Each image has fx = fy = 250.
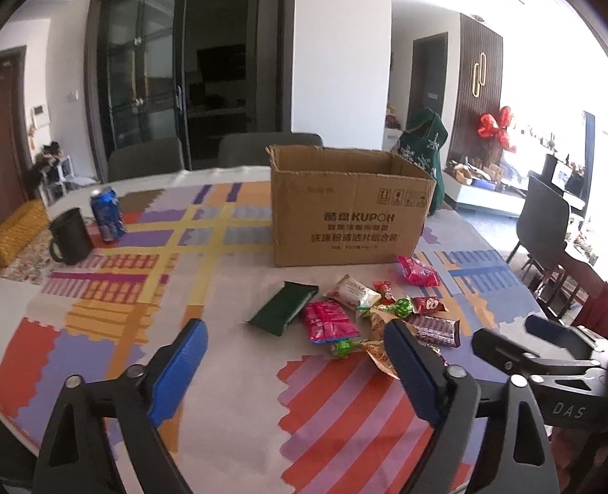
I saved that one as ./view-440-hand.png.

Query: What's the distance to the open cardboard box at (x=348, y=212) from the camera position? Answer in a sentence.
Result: The open cardboard box at (x=348, y=212) is at a depth of 32.1cm.
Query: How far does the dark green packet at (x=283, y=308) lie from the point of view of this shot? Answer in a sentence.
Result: The estimated depth of the dark green packet at (x=283, y=308) from the camera is 29.1cm.
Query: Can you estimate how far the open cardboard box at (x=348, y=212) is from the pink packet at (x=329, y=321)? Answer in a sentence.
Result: Measured point to point, the pink packet at (x=329, y=321) and the open cardboard box at (x=348, y=212) are 14.5cm apart.
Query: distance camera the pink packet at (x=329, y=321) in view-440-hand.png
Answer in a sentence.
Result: Looking through the camera, the pink packet at (x=329, y=321) in view-440-hand.png is about 25.7cm away.
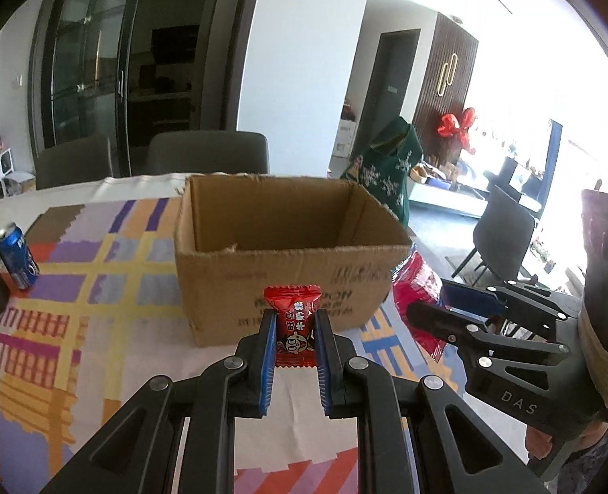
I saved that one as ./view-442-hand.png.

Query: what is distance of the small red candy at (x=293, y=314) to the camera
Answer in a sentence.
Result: The camera is separated from the small red candy at (x=293, y=314) by 11.3cm.
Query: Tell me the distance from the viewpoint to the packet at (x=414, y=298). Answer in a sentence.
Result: From where the picture was taken, the packet at (x=414, y=298) is about 14.6cm away.
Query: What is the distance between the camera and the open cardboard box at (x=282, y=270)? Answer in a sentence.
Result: The distance between the lens and the open cardboard box at (x=282, y=270) is 20.3cm.
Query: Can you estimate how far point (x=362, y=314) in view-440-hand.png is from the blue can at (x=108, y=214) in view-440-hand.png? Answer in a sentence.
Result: Going straight from the blue can at (x=108, y=214) in view-440-hand.png to point (x=362, y=314) in view-440-hand.png covers 48.9cm.
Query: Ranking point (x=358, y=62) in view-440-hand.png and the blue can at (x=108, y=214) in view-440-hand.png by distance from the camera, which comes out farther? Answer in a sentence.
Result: Seen from the camera, of point (x=358, y=62) in view-440-hand.png and the blue can at (x=108, y=214) in view-440-hand.png the further one is point (x=358, y=62) in view-440-hand.png.
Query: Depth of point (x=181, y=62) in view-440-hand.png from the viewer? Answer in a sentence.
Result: Point (x=181, y=62) in view-440-hand.png has a depth from the camera of 112.5cm.
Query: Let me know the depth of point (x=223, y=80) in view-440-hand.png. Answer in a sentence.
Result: The camera's distance to point (x=223, y=80) in view-440-hand.png comes out to 283.0cm.
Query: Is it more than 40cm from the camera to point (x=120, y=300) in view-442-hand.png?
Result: No
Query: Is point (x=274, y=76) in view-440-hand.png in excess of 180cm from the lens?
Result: No
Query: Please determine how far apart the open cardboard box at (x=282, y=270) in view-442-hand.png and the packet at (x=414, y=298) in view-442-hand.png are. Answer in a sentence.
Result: distance from the open cardboard box at (x=282, y=270) in view-442-hand.png to the packet at (x=414, y=298) in view-442-hand.png is roughly 10.7cm
